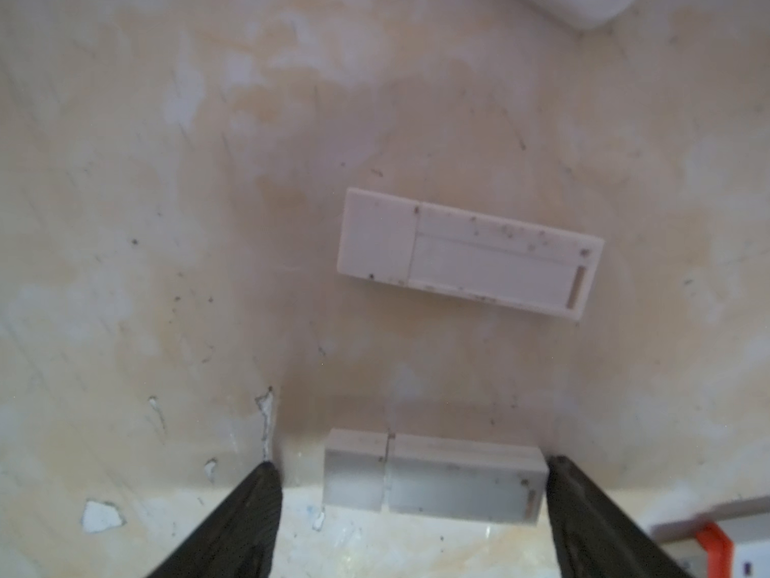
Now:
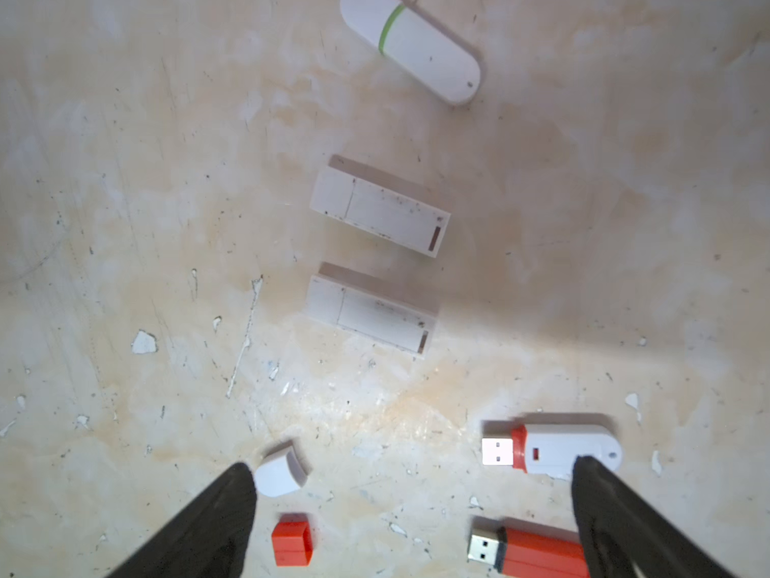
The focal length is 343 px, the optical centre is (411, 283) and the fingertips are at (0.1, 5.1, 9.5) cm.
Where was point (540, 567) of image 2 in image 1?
out of view
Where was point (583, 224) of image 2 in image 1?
out of view
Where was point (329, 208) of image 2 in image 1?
[376, 267]
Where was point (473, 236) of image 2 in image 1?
[628, 263]
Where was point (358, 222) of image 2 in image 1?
[433, 284]
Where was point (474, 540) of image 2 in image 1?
out of view
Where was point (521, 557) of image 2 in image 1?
out of view
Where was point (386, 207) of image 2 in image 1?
[483, 247]
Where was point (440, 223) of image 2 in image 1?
[586, 259]
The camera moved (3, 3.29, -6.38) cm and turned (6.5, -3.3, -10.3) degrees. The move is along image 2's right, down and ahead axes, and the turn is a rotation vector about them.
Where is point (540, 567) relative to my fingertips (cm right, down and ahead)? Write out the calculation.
Match in image 1: out of view, so can't triangulate
Estimated depth ≈ 15.0 cm
Right of the camera ≈ 5.7 cm
Down from the camera ≈ 11.6 cm
Offset = (right, down, depth) - fingertips = (5.7, 11.6, 15.0) - (0.1, 5.1, 9.5) = (5.6, 6.5, 5.5) cm
Between the fingers? no
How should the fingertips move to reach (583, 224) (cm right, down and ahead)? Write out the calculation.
Match in image 1: out of view, so can't triangulate
Estimated depth ≈ 13.7 cm
Right of the camera ≈ 6.9 cm
Down from the camera ≈ -2.2 cm
Offset = (right, down, depth) - fingertips = (6.9, -2.2, 13.7) - (0.1, 5.1, 9.5) = (6.8, -7.3, 4.2) cm
Between the fingers? no
